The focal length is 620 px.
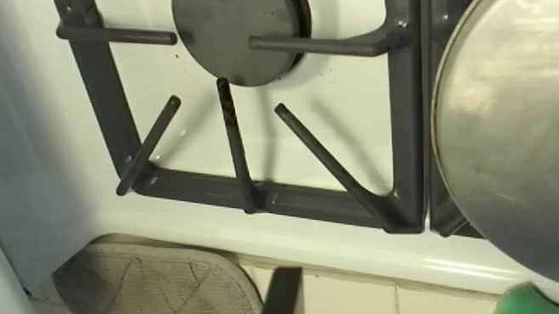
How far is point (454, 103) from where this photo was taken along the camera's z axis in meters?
0.231

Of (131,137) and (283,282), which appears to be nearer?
(283,282)

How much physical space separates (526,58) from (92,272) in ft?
1.412

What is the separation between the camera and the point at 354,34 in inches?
14.66

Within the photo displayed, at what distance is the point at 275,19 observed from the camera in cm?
36.8

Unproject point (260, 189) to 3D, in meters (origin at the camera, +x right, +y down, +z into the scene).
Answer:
(-0.013, 0.023, 0.442)

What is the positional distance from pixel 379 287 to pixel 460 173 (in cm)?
19.9

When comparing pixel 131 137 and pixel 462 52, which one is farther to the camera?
pixel 131 137

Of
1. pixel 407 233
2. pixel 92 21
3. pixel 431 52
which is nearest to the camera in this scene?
pixel 431 52

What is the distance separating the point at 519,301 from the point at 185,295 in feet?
0.871

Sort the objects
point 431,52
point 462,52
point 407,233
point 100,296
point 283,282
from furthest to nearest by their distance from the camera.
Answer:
point 100,296 > point 407,233 > point 431,52 > point 462,52 > point 283,282

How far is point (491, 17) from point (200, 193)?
29.4 cm

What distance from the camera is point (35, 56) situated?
45.9 centimetres

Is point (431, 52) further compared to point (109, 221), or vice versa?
point (109, 221)

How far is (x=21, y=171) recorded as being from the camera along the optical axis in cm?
52.6

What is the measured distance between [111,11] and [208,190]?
13.4cm

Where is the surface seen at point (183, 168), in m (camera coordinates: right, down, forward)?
(-0.070, 0.009, 0.477)

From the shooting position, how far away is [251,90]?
41.6cm

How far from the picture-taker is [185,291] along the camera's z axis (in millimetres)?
504

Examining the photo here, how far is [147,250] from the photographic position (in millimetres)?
499

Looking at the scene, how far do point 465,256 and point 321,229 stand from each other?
0.101m

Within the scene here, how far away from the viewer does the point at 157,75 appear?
44.4cm

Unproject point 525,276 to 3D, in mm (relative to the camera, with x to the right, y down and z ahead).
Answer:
(156, 75, 375)
